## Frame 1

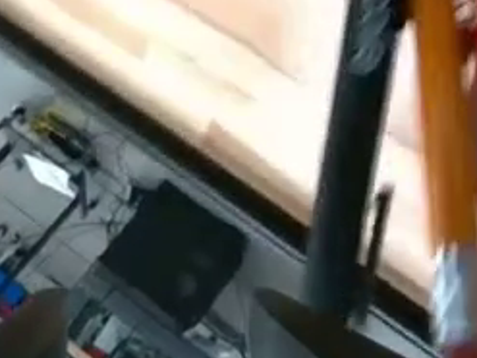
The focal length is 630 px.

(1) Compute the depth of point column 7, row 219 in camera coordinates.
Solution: 13 ft
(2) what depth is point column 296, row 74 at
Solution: 1 ft
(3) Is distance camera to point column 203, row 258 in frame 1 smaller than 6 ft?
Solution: no
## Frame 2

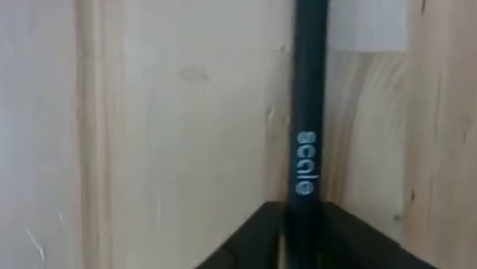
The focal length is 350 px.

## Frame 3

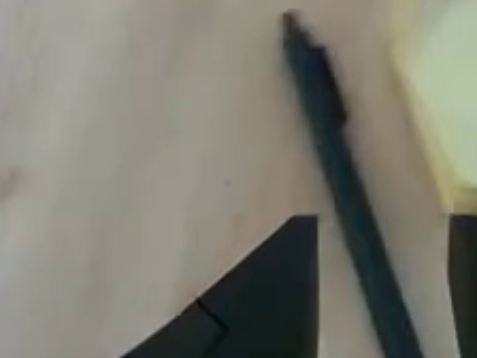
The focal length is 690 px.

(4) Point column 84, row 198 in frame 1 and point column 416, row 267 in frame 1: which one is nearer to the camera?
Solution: point column 416, row 267 in frame 1
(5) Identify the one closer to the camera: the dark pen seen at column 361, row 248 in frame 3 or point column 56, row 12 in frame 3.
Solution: the dark pen seen at column 361, row 248 in frame 3
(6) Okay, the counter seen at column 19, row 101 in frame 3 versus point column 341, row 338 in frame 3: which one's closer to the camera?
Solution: point column 341, row 338 in frame 3
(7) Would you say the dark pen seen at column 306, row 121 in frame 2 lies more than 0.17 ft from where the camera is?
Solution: yes
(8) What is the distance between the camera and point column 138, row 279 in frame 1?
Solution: 9 ft
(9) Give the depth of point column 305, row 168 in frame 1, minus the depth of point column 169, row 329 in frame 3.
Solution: 1 ft
